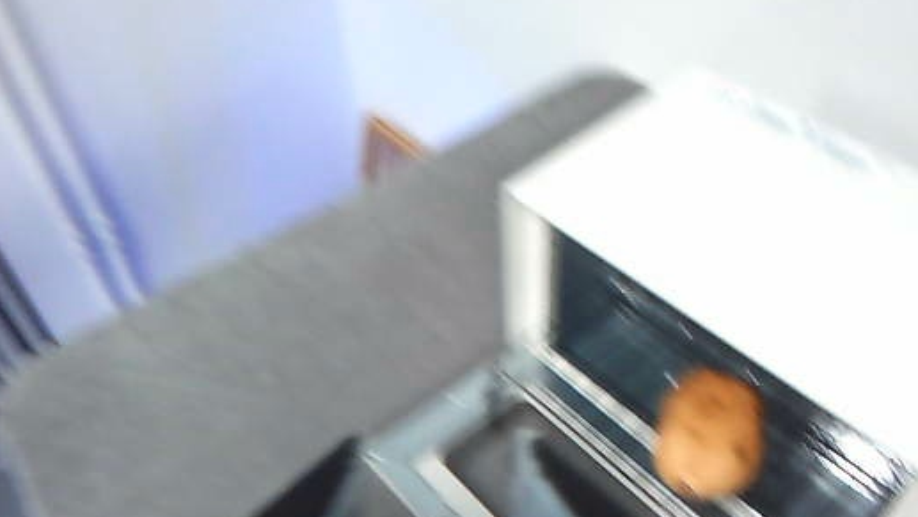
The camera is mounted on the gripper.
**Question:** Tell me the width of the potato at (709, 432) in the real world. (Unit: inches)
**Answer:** 2.4 inches

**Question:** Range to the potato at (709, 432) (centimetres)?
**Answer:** 48.1 centimetres

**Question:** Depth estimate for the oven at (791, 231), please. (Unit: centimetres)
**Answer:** 50.1 centimetres

